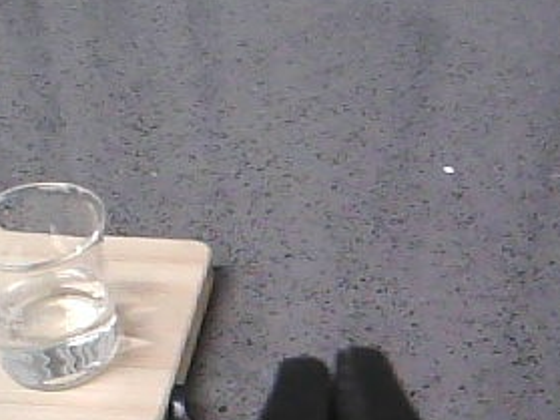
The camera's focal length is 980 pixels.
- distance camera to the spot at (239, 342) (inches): 16.0
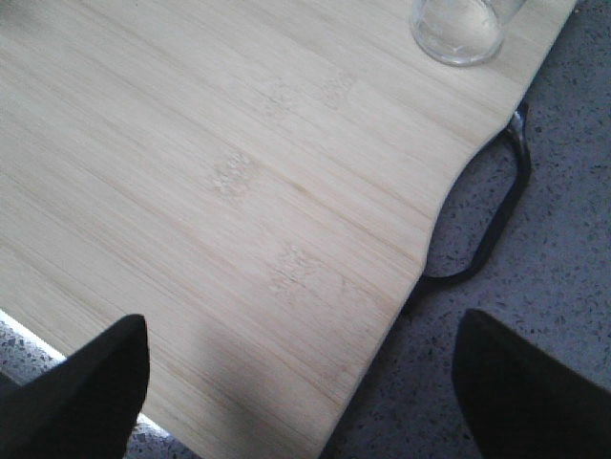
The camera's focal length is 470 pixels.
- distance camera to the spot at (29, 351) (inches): 6.8
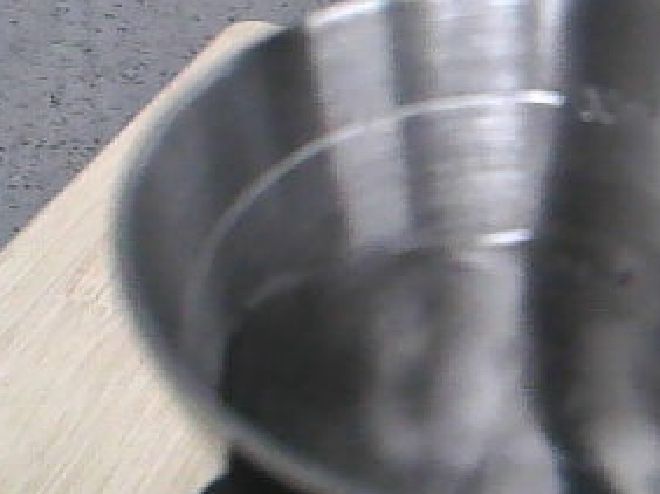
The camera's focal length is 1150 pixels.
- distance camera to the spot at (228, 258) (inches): 3.3
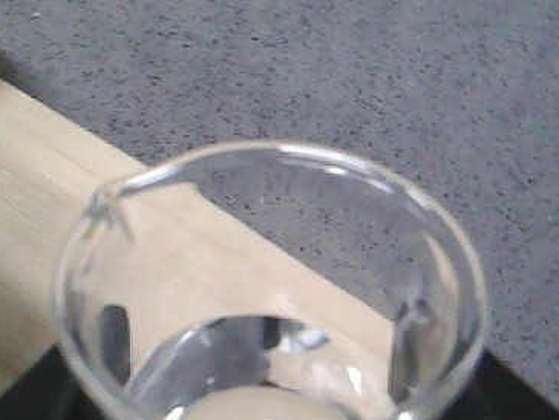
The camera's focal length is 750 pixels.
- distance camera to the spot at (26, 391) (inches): 3.5
